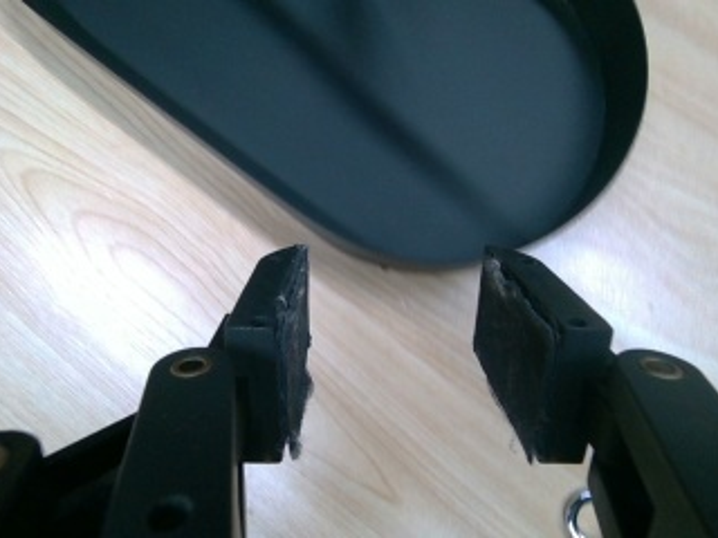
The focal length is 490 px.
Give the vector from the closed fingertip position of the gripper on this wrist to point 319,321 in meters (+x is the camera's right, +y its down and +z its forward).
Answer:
(-0.024, 0.015, 0.086)

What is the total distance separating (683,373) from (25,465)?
0.277ft

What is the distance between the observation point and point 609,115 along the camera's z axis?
0.204 meters

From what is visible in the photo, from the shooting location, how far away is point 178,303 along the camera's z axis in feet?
0.652

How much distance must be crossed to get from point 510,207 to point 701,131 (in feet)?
0.297

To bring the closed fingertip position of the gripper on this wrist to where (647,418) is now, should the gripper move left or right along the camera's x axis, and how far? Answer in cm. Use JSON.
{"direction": "right", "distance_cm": 2.8}

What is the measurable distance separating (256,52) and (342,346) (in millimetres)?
131

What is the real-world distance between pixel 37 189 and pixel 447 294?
0.178m

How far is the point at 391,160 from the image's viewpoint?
205 mm

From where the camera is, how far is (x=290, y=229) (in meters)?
0.202

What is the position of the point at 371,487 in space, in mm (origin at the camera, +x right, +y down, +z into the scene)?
(5, 86, 191)

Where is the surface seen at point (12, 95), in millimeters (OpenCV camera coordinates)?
(-151, -76, 209)

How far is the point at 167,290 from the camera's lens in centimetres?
19.9

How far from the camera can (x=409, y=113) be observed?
0.680 ft

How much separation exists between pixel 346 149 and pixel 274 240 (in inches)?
1.93

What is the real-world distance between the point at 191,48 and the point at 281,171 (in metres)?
0.069

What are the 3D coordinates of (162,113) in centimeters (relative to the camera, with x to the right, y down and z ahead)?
(-8.4, -6.6, 20.6)

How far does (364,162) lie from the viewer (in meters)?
0.205

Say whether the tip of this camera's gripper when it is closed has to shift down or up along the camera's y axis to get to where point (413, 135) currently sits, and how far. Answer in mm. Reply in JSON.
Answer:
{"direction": "up", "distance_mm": 63}

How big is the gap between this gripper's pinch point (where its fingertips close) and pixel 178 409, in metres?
0.060

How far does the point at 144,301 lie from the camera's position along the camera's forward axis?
0.199 meters

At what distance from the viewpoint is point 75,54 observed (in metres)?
0.211
